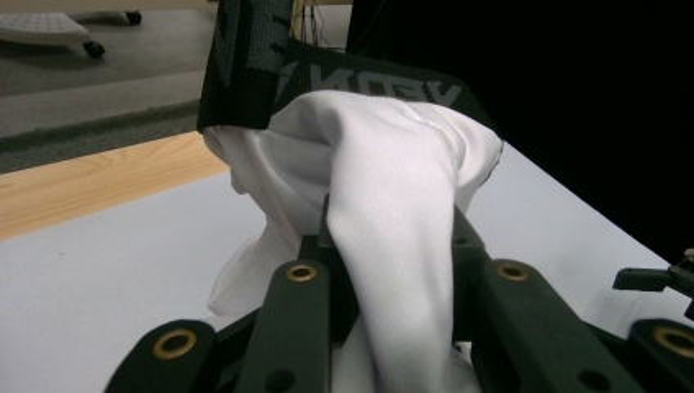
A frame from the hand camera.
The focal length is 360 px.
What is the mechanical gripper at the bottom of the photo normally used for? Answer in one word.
Grasping
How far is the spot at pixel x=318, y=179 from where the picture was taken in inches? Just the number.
4.4
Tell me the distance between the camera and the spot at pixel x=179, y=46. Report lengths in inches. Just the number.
64.5
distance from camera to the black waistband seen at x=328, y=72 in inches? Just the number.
5.4
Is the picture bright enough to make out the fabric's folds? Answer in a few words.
Yes, bright enough
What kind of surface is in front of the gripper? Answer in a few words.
A white tabletop
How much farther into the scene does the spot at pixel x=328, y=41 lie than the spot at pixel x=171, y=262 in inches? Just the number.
51.2
